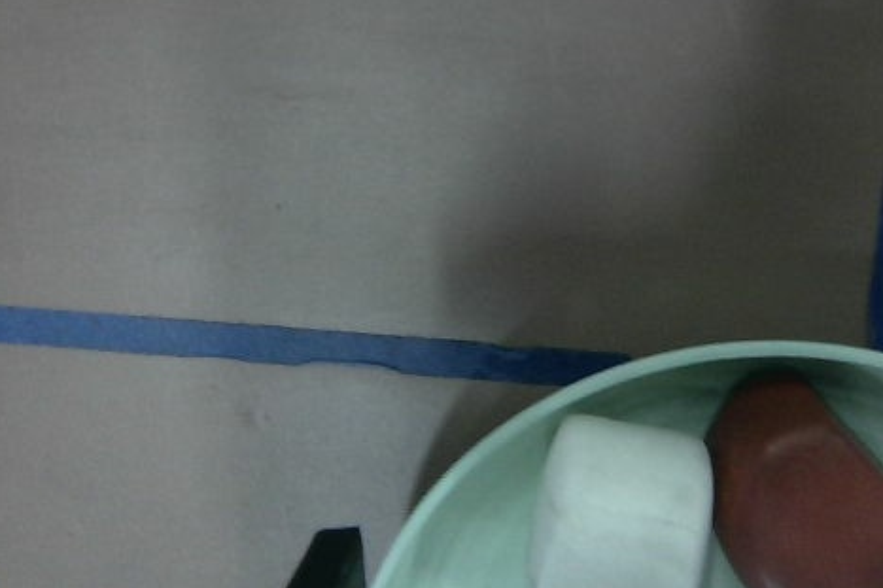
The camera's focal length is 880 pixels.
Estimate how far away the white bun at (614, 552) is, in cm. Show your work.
True size ≈ 3.7 cm
Opposite edges: (529, 547), (706, 559)
Size in pixels = sqrt((706 - 529)^2 + (559 - 547)^2) = 177 px
Distance from the camera = focal length * true size / size in pixels = 880 * 3.7 / 177 = 18.4 cm
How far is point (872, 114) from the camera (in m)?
0.205
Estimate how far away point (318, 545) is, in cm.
13.7
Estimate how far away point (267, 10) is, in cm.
20.2
